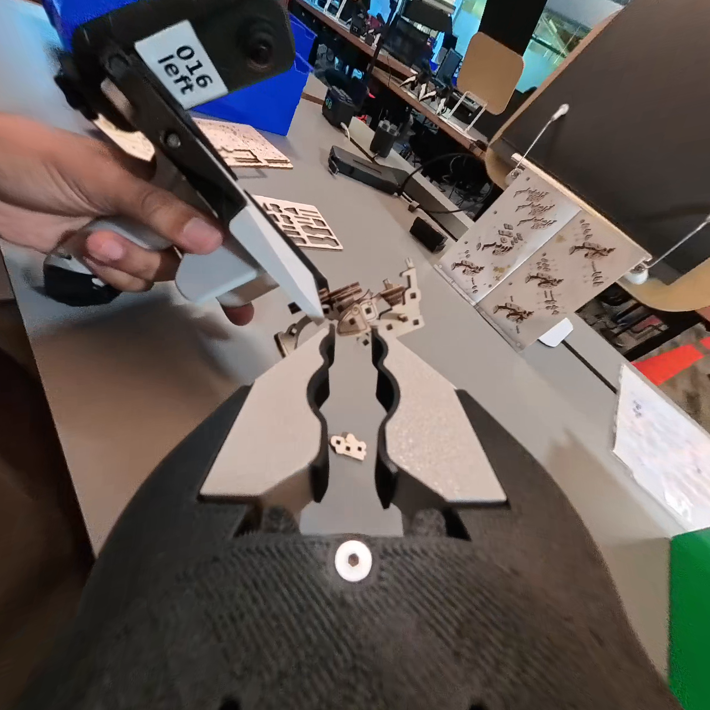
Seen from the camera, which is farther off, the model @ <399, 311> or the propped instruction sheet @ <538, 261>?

That would be the propped instruction sheet.

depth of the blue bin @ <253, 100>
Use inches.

Estimated at 17.6 inches.

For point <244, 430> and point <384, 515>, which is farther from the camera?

Point <384, 515>, by depth.

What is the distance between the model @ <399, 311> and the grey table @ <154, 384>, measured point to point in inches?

Around 6.0 inches.

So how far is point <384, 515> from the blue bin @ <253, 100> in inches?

Approximately 22.6 inches.

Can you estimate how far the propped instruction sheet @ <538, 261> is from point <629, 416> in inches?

About 10.3 inches apart.

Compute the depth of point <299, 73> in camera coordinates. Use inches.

The camera is 17.5 inches from point <299, 73>.

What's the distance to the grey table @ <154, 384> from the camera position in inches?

About 7.1 inches from the camera.

